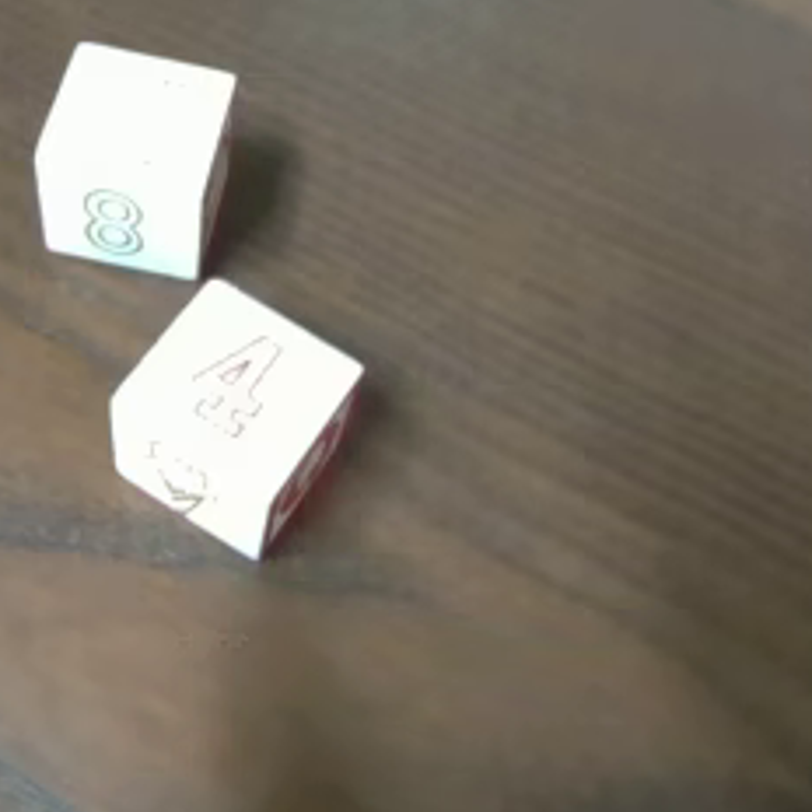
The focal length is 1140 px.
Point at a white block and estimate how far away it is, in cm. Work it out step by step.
Pixel: (131, 155)
Endpoints: (109, 260), (153, 58)
Span in the image = sqrt((153 - 109)**2 + (260 - 58)**2) = 207 px
Actual span ~ 3.8 cm
Depth = focal length * actual span / span in the image = 1140 * 3.8 / 207 = 20.9 cm
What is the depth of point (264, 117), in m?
0.246
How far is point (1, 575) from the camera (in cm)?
18.9
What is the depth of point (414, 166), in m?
0.245
